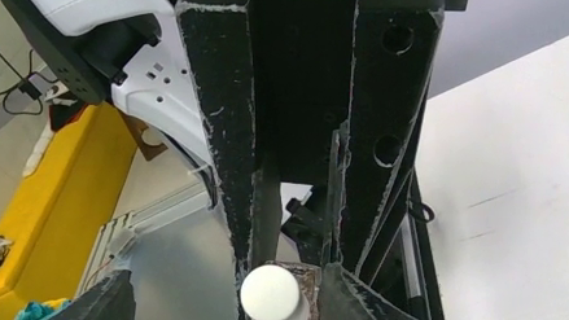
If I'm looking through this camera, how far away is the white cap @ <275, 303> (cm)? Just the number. 14.3
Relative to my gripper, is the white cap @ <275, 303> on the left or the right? right
